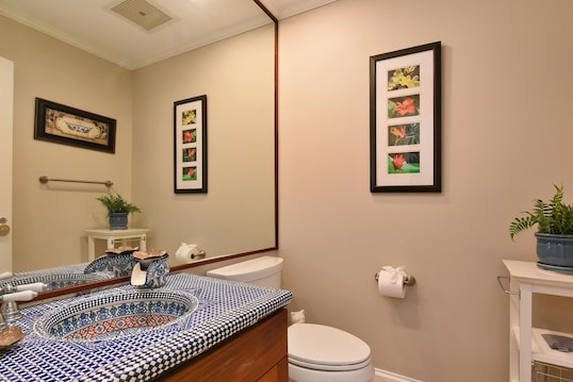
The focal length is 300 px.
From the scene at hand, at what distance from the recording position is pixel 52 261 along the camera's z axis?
1.09 m

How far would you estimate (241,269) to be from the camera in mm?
1608

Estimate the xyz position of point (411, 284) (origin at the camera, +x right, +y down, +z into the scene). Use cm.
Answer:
(68, 51, 156)

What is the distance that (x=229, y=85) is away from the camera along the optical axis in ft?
6.05

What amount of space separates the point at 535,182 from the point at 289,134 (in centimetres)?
137

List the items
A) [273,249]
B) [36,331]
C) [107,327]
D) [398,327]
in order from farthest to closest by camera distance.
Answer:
[273,249] > [398,327] > [107,327] > [36,331]

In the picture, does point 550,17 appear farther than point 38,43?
Yes

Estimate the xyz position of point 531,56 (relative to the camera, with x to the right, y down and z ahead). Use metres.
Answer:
(1.14, -0.62, 1.33)

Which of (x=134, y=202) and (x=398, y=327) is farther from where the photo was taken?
(x=398, y=327)

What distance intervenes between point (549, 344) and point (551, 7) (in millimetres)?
1452

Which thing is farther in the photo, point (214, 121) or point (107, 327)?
point (214, 121)

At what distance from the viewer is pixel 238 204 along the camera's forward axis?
187cm

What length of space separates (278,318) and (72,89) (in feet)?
3.59

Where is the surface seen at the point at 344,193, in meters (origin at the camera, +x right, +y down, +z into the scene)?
(0.35, 0.02, 1.77)

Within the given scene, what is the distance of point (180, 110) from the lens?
1.51 metres

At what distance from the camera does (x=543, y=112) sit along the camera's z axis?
1299mm

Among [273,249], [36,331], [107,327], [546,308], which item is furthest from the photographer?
[273,249]

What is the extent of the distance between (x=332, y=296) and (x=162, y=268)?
106 cm

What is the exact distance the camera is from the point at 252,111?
77.6 inches

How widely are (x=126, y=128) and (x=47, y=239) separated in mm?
499

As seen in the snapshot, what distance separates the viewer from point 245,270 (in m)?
1.60

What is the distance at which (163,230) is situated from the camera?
138 centimetres

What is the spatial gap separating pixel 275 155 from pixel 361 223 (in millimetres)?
744
